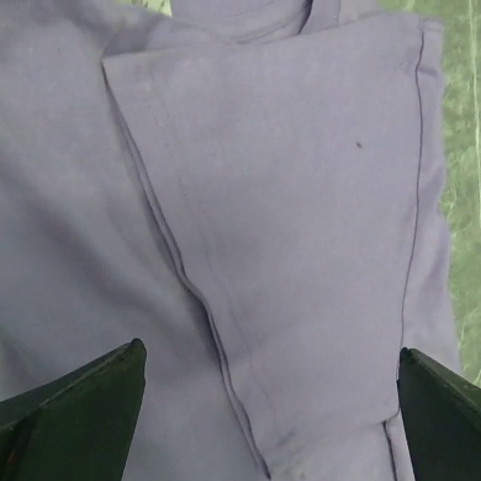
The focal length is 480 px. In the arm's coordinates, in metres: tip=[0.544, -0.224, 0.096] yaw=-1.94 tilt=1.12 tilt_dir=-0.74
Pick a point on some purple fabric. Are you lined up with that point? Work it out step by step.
Purple fabric: at (215, 191)
Spot straight below the gripper: (171, 353)
Gap right in the picture ~ 0.016 m
Gap up in the picture ~ 0.075 m
Picture right, in the arm's axes = (cos(yaw), sin(yaw)) = (cos(-1.94), sin(-1.94)) = (-0.361, -0.933)
Picture up, in the arm's axes = (-sin(yaw), cos(yaw)) = (0.933, -0.361)
Move = gap right * picture right + gap up * picture up = 0.016 * (-0.361, -0.933) + 0.075 * (0.933, -0.361) = (0.064, -0.042) m
Goal = tip + move = (0.544, -0.224) + (0.064, -0.042) = (0.608, -0.266) m
Length of the move = sqrt(0.064**2 + (-0.042)**2) = 0.077 m
Lined up (within 0.02 m)? 0.077 >= 0.02, so no
